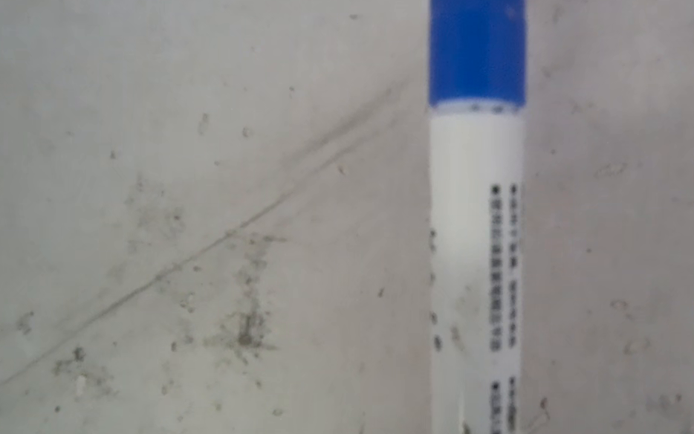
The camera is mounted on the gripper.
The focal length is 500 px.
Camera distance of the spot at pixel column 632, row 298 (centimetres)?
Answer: 8.4
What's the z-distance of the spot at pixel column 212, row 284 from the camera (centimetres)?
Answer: 12.1
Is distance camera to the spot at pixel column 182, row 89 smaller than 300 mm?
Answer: Yes
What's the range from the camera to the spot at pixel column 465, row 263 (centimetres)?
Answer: 6.6
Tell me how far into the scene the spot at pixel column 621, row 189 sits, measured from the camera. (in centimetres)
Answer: 8.8
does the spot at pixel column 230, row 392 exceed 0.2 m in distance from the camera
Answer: No
